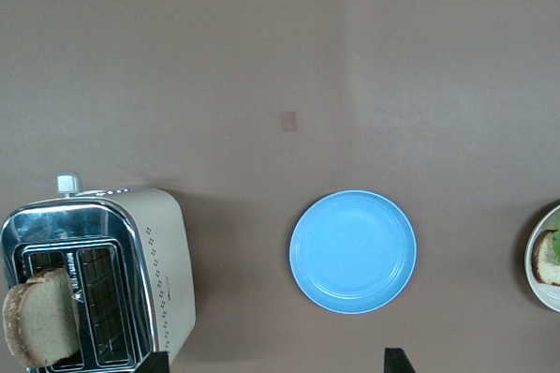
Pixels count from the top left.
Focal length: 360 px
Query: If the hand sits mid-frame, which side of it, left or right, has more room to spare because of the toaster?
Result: right
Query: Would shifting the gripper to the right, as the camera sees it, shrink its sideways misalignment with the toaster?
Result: no
